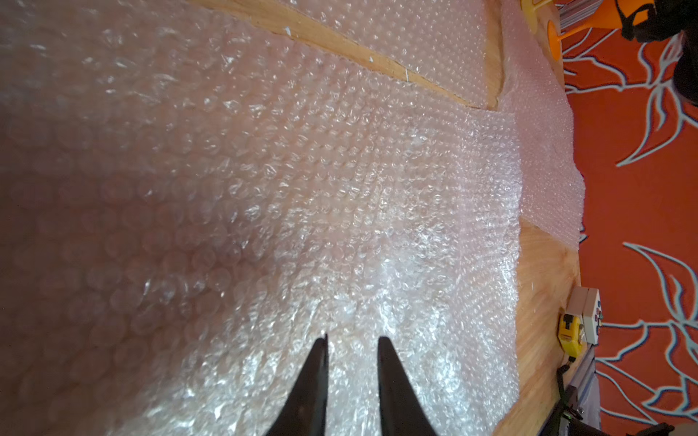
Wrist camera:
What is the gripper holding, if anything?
Nothing that can be seen
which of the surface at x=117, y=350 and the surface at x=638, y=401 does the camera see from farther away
Checking the surface at x=117, y=350 against the surface at x=638, y=401, the farther from the camera turns out to be the surface at x=638, y=401.
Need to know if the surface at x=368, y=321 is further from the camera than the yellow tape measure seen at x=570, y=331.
No.
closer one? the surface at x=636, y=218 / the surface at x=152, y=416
Of the two, the surface at x=636, y=218 and the surface at x=152, y=416, the one nearest the camera is the surface at x=152, y=416.
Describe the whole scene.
Sheets of clear, slightly pinkish bubble wrap cover most of a wooden surface, with two dark gripper fingertips at the bottom edge. On the right, a small yellow and black item sits by a pale box near the edge of the wood. Beyond it is a red-orange area with a white branching pattern.
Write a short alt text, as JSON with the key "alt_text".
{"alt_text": "Sheets of clear bubble wrap spread over a wooden surface, seen from above a dark two-fingered gripper."}
